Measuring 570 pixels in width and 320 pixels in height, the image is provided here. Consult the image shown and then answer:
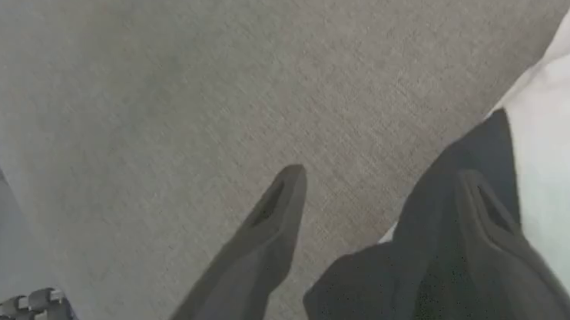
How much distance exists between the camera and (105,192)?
0.785 ft

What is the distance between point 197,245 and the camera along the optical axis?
20.3cm

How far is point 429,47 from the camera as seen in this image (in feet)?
0.574

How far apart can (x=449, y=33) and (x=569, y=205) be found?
9.7 centimetres

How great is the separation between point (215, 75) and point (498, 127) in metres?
0.156

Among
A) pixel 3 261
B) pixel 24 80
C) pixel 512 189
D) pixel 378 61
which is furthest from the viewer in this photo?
pixel 3 261

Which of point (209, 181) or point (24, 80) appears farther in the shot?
point (24, 80)

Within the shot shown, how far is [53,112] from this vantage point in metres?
0.277

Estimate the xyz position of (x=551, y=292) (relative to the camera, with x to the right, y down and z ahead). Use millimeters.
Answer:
(48, 25, 62)

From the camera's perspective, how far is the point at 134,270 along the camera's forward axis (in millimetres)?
214

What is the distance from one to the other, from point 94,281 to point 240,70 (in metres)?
0.138

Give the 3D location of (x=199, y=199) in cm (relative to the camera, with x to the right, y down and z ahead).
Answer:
(-4.2, 2.0, 20.6)

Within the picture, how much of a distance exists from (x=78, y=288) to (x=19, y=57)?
17.7 centimetres

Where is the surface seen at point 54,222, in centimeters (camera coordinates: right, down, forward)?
(-13.4, 3.7, 25.3)

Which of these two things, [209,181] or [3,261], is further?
[3,261]

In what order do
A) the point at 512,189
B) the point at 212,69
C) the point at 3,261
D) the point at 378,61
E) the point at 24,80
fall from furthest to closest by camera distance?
the point at 3,261
the point at 24,80
the point at 212,69
the point at 378,61
the point at 512,189

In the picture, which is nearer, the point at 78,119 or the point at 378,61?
the point at 378,61

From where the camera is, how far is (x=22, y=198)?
0.945 feet

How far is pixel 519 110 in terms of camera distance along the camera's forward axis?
14.5 centimetres

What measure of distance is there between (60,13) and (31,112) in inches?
3.20

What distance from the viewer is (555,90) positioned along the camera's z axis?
0.140 m

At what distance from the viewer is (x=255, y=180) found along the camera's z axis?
0.646 feet

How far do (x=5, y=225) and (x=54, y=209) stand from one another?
924mm
